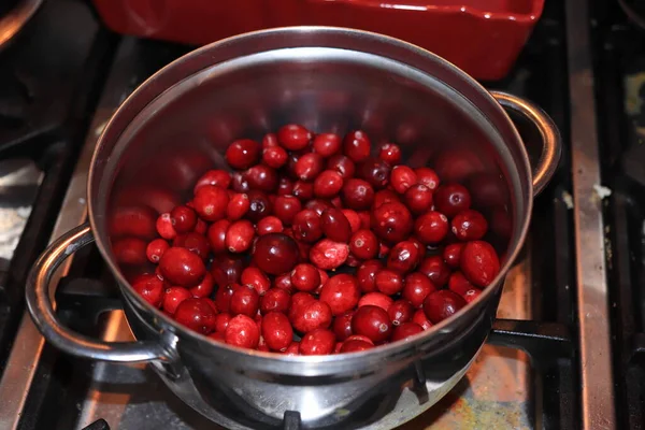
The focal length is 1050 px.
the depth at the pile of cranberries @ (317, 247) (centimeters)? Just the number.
55.0
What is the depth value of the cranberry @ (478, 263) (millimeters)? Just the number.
514
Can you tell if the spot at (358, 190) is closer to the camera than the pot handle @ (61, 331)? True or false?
False
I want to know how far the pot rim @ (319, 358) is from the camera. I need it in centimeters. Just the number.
41.3
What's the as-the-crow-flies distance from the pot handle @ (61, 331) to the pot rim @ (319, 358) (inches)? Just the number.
4.3
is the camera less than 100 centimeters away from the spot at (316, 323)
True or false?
True
